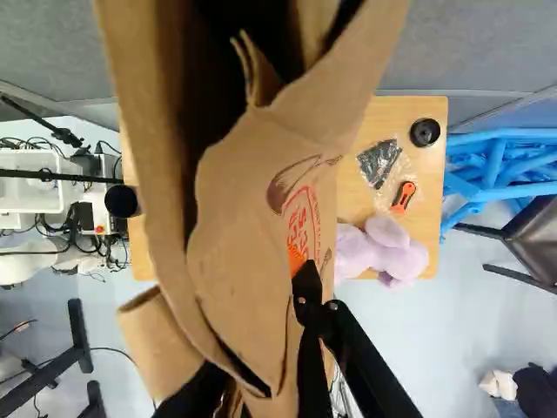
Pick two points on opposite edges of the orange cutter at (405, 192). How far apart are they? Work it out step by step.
True size ≈ 10.9 cm
Opposite edges: (395, 212), (411, 181)
Size in the image = √((411 − 395)² + (212 − 181)²) = 35 px
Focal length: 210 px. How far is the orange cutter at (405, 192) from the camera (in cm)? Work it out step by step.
Distance from the camera = focal length × true size ÷ size in the image = 210 × 10.9 ÷ 35 = 65.4 cm
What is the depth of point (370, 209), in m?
0.688
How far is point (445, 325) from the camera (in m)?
1.462
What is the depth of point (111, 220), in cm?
90.8
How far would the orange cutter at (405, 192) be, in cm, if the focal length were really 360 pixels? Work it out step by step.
Distance from the camera = focal length × true size ÷ size in the image = 360 × 10.9 ÷ 35 = 112.1 cm
